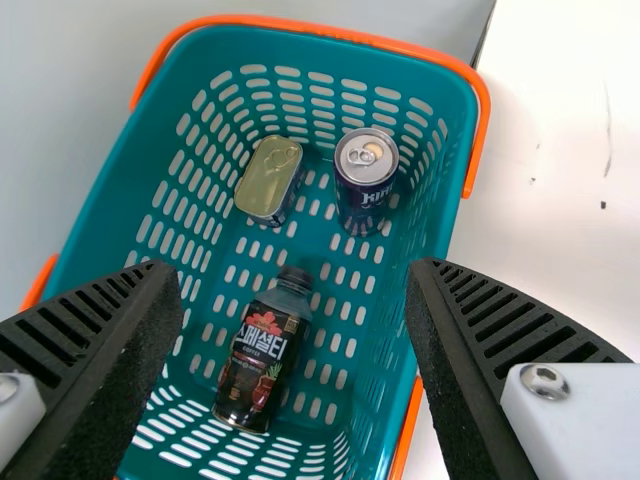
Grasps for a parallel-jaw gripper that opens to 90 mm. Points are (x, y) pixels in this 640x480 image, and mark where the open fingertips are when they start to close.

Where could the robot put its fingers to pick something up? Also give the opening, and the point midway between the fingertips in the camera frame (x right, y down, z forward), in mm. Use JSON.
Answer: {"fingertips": [[233, 328], [308, 359]], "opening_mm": 87, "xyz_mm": [-52, 114, 408]}

